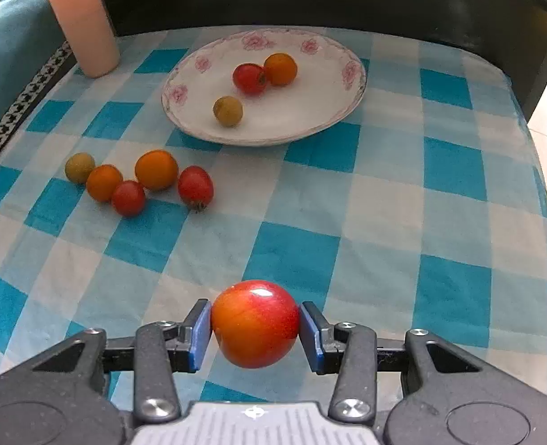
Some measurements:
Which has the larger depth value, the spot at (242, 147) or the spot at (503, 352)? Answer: The spot at (242, 147)
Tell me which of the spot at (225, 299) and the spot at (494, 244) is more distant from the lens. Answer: The spot at (494, 244)
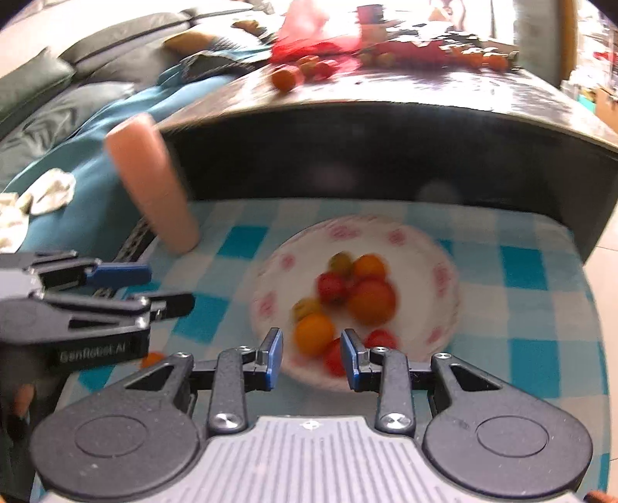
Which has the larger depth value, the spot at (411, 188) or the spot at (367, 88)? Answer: The spot at (411, 188)
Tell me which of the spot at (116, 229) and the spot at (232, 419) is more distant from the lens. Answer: The spot at (116, 229)
